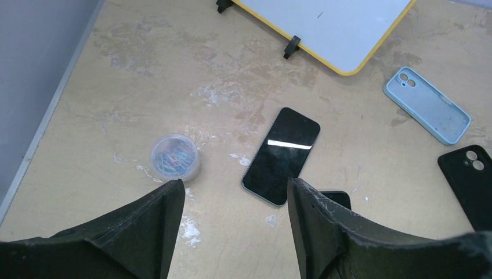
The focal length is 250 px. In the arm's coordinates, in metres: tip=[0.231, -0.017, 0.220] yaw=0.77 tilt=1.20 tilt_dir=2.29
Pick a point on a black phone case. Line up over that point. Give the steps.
Black phone case: pixel (469, 180)
Where the gripper would land: (225, 214)
Gap right in the image ≈ 0.395 m
Gap up in the image ≈ 0.054 m
Image right, in the arm's axes = (cos(yaw), sin(yaw)) = (cos(0.77), sin(0.77)) = (0.718, 0.696)
Image up, in the arm's axes = (-sin(yaw), cos(yaw)) = (-0.696, 0.718)
Move = gap right * image right + gap up * image up = 0.395 * (0.718, 0.696) + 0.054 * (-0.696, 0.718) = (0.246, 0.314) m
Target = tip + move = (0.231, -0.017) + (0.246, 0.314) = (0.477, 0.297) m
Distance to move = sqrt(0.246^2 + 0.314^2) = 0.399 m
Lined up before moving (within 0.02 m)? 0.399 >= 0.02, so no
